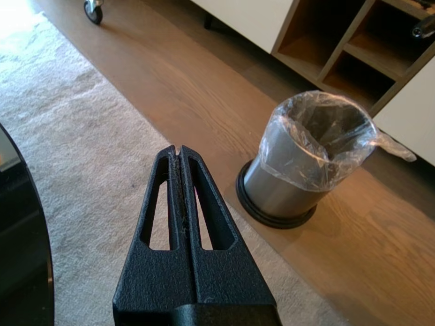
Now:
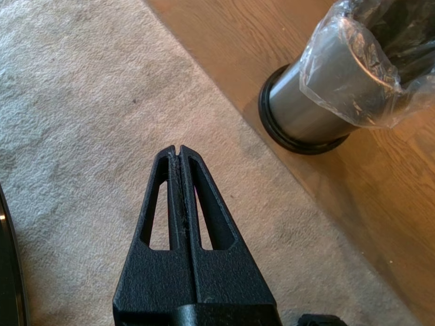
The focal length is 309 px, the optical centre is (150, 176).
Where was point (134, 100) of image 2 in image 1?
[132, 185]
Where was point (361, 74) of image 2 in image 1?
[299, 151]
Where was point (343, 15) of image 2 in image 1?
[281, 114]
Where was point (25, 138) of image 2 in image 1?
hidden
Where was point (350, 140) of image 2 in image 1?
[317, 216]
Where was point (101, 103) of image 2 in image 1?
[105, 187]
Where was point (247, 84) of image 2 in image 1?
[225, 172]
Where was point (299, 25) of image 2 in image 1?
[262, 131]
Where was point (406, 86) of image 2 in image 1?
[332, 158]
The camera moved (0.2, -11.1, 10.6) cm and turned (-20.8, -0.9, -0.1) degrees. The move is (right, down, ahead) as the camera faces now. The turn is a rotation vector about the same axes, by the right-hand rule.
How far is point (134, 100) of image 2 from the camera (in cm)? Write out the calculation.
Match in image 1: (132, 185)
Lens distortion: small
Corrected for the turn = (132, 185) rotated by (20.8, 0.9, 0.1) degrees = (136, 69)
Shift in y = 69 - 100 = -31 px
Pixels from centre = 69 - 176 = -107 px
Depth = (focal length * move down - pixels from centre * move ahead) / shift = (309 * (-11.1) - (-107) * 10.6) / (-31) = (-3429.9 - (-1134.2)) / (-31) = -2295.7 / (-31) = 74.1 cm
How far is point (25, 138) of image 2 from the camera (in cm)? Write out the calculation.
Match in image 1: hidden, so can't triangulate
Depth: about 72.1 cm
